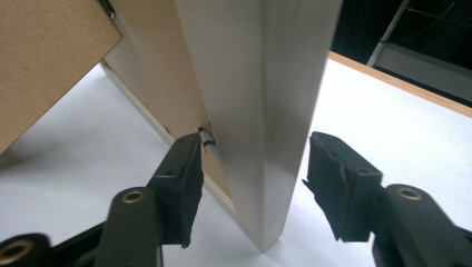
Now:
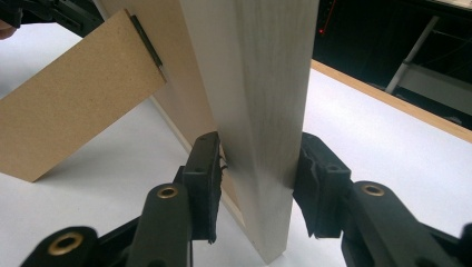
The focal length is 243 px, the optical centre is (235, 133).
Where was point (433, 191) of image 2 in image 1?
[427, 162]
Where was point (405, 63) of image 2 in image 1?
[382, 42]
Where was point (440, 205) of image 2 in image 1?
[435, 175]
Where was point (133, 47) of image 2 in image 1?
[80, 0]
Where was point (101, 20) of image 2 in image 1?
out of view
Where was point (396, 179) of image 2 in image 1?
[390, 152]
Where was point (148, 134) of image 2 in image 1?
[118, 118]
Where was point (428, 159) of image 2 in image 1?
[418, 130]
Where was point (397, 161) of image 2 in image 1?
[389, 134]
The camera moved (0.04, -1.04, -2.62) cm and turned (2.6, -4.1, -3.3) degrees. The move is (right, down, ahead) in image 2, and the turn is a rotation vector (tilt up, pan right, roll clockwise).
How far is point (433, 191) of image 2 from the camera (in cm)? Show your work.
Match in image 1: (427, 162)
Lens distortion: small
Corrected for the turn = (427, 162) rotated by (-2.6, 4.1, 3.3) degrees = (456, 188)
Parallax in x = 456 - 433 = 23 px
Pixels from centre = 456 - 235 = 221 px
Depth = (focal length * move right - pixels from centre * move ahead) / parallax = (243 * 0.04 - 221 * (-2.62)) / 23 = (9.72 - (-579.02)) / 23 = 588.74 / 23 = 25.6 cm
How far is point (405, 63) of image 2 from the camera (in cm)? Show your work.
Match in image 1: (382, 42)
Lens distortion: small
Corrected for the turn = (382, 42) rotated by (-2.6, 4.1, 3.3) degrees = (409, 60)
Parallax in x = 409 - 405 = 4 px, too small to triangulate
Depth ~ 137.0 cm
